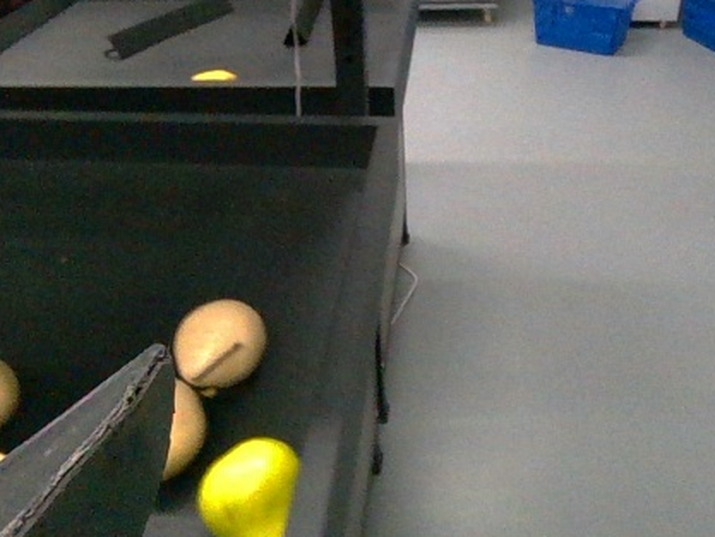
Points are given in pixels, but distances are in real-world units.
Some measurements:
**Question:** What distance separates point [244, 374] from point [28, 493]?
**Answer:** 55.0 cm.

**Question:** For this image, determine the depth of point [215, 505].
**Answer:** 47.8 cm.

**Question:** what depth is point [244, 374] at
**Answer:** 61.4 cm.

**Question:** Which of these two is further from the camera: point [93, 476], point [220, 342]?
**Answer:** Point [220, 342].

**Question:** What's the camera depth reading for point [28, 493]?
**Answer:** 7.3 cm.

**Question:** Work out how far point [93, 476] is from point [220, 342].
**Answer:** 52.9 cm.

